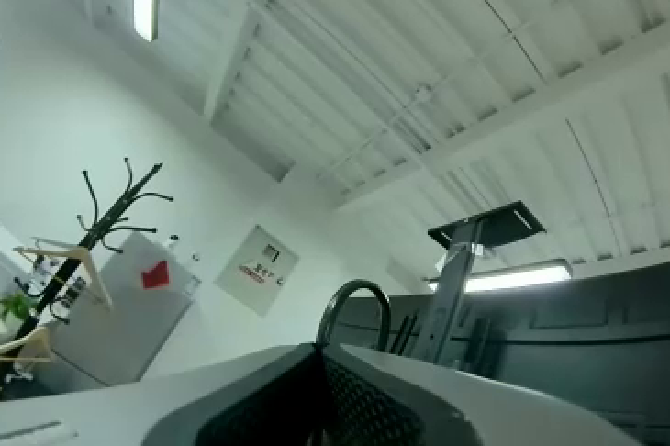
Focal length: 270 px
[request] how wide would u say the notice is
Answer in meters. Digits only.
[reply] 0.46
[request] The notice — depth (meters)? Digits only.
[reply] 2.14
